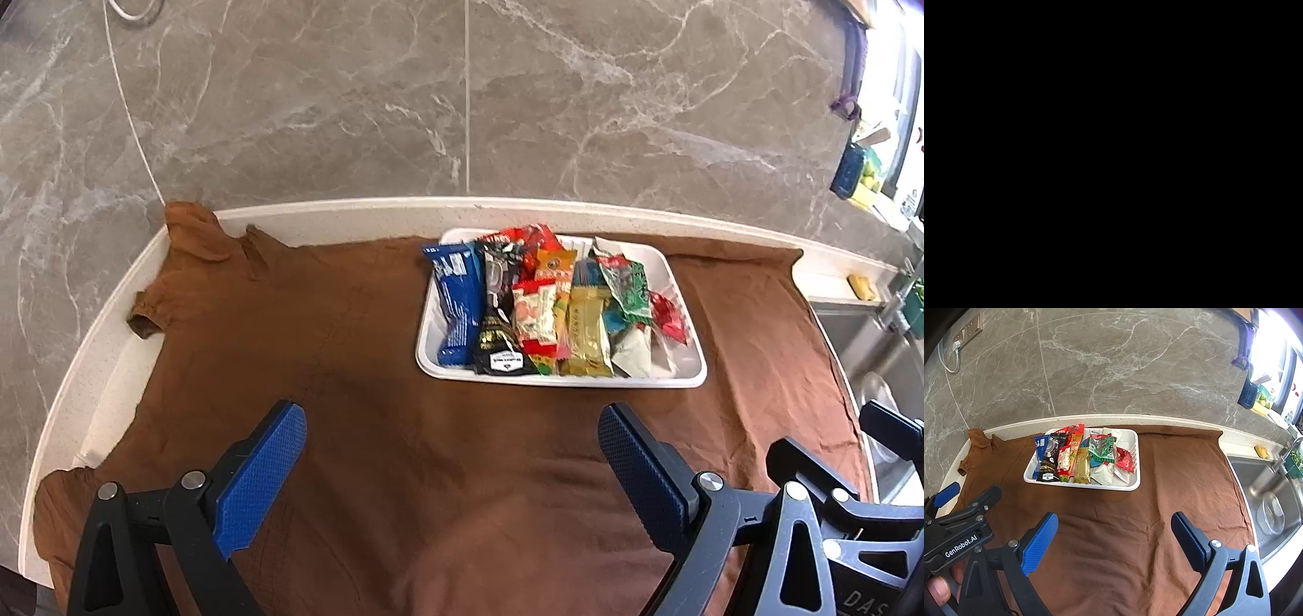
In camera coordinates, the white tray near (1132, 445) has a depth of 15.2 inches.
From the camera's viewpoint, the farther of the spot at pixel (1042, 419) and the blue packet near (1040, 455) is the spot at pixel (1042, 419).
Measured from the camera, the black packet near (1049, 462) is 12.4 inches away.
Straight-line distance, the gold bar near (1082, 467) to the brown cloth near (1172, 485): 8.4 inches.
How much farther the spot at pixel (1165, 391) is than the spot at pixel (1116, 579) from the camera: 5.2 inches.
